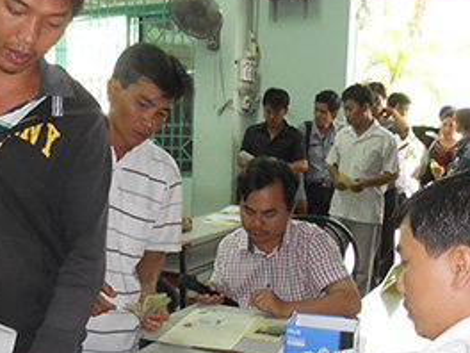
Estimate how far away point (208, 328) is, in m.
2.020
